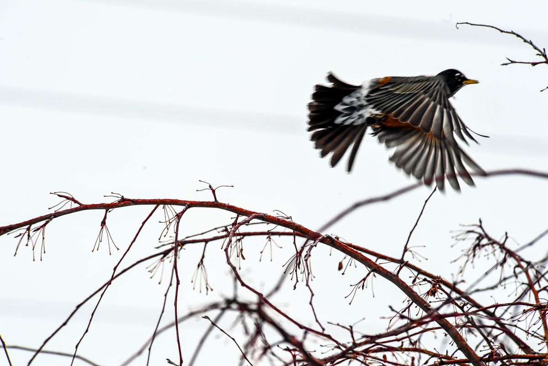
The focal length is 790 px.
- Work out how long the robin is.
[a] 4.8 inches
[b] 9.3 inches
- [b] 9.3 inches
